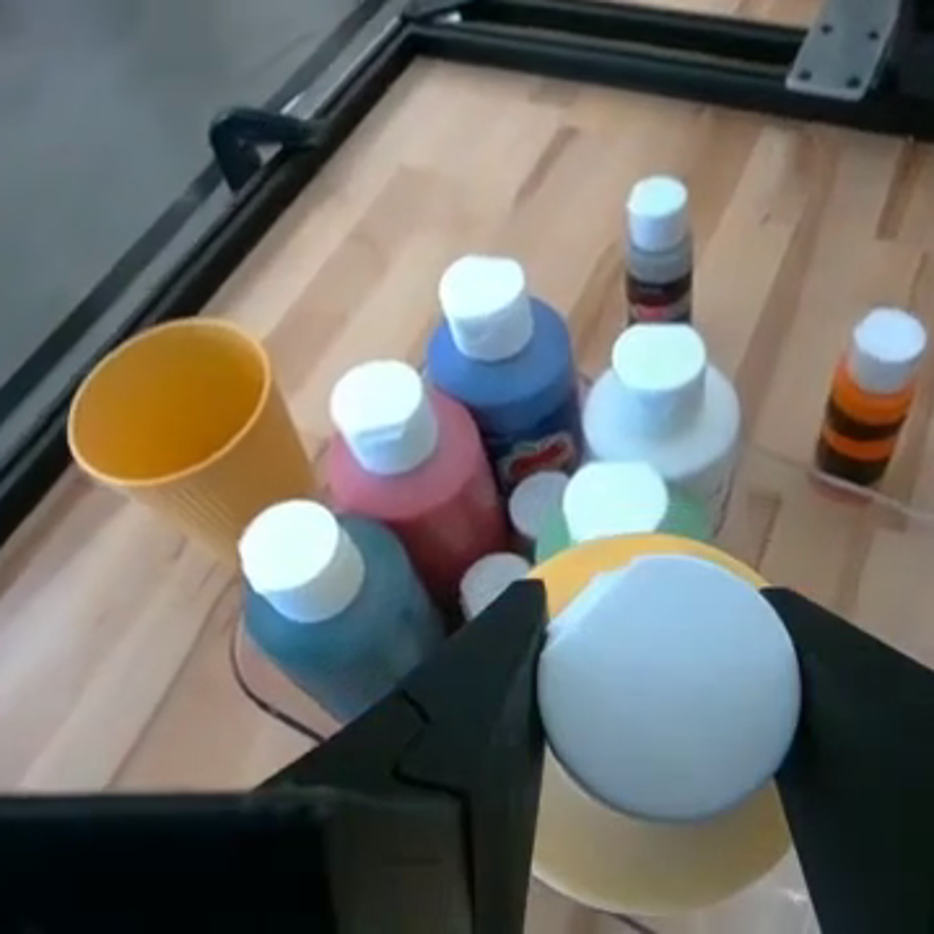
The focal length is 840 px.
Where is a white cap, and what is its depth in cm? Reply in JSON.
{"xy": [582, 701], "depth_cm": 8.4}
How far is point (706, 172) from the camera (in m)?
0.531
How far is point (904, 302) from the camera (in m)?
0.461
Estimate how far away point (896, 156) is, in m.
0.524
